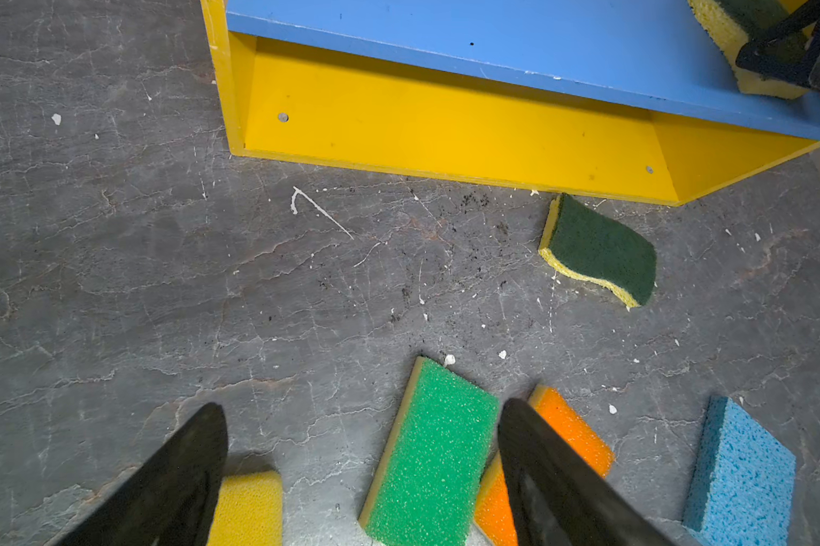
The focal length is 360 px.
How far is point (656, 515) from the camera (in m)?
0.299
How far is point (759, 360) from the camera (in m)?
0.380
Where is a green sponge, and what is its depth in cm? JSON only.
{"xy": [420, 502], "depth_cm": 24.6}
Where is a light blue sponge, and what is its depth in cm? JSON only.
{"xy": [741, 489], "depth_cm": 30.7}
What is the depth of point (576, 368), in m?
0.327
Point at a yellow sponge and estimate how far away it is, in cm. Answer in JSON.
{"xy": [245, 533], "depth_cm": 21.5}
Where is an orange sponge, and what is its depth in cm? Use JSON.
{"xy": [495, 522], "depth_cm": 25.3}
